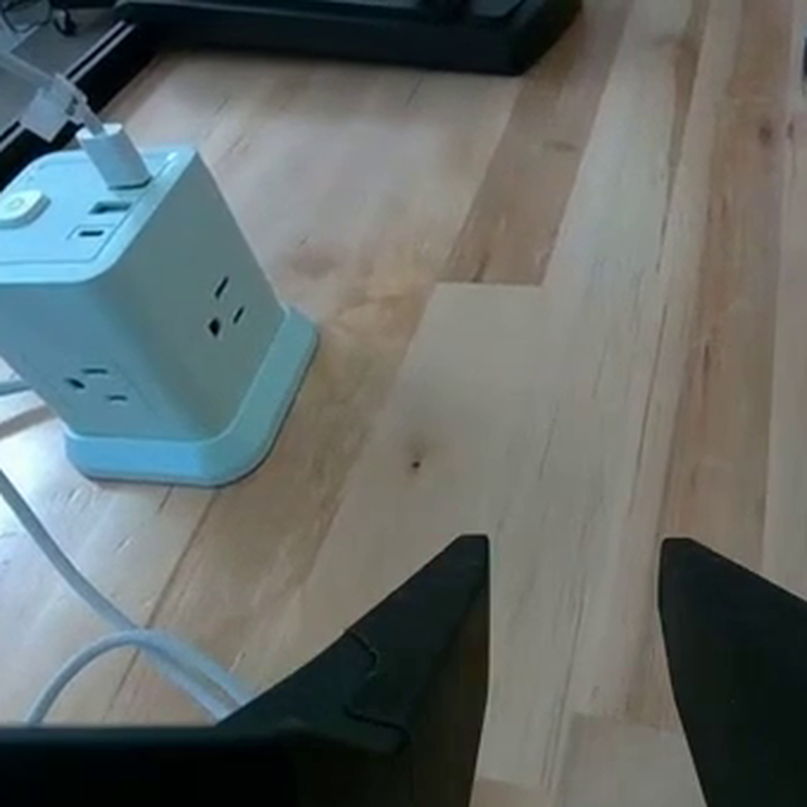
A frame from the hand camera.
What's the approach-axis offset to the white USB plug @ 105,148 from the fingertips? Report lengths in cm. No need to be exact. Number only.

14

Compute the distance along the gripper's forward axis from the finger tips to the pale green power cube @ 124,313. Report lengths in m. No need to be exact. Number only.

0.12

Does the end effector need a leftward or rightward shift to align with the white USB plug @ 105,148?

left

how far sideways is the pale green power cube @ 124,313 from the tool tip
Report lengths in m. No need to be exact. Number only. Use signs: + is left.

+0.12

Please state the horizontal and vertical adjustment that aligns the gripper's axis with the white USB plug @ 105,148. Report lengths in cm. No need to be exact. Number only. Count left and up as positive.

[+13, +6]

